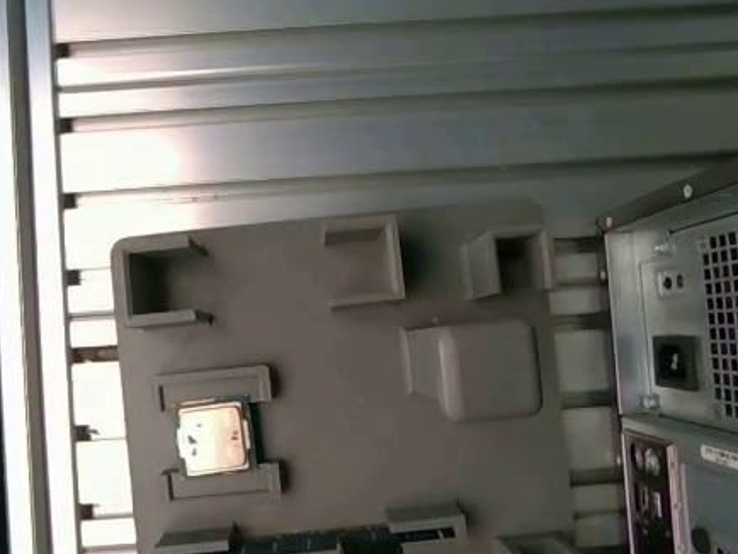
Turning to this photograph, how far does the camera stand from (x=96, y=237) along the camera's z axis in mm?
339

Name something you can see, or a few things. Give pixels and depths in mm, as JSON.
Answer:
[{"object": "grey fixture plate", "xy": [342, 401], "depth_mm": 334}, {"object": "cpu", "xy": [215, 440], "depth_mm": 316}, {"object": "ribbed metal table", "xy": [459, 80], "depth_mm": 361}]

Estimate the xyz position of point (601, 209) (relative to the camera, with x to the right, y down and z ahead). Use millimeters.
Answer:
(120, -35, 360)

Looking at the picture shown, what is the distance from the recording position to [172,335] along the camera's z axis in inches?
13.02

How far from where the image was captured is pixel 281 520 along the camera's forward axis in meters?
0.327

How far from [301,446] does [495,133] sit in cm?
19.0

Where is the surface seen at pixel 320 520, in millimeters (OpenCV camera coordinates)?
(-24, 122, 329)

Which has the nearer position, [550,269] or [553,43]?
[550,269]

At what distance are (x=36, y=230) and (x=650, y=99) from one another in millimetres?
328

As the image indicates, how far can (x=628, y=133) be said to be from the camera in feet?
1.196

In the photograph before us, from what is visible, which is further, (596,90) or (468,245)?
(596,90)

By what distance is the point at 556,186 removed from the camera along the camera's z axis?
35.9cm

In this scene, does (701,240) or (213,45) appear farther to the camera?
(213,45)

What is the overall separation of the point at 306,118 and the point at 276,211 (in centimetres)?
5.2

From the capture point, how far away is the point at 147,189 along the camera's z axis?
1.126 feet

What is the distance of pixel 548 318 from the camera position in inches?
13.71

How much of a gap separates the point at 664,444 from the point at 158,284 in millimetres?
246

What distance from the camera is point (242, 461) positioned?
1.037 feet
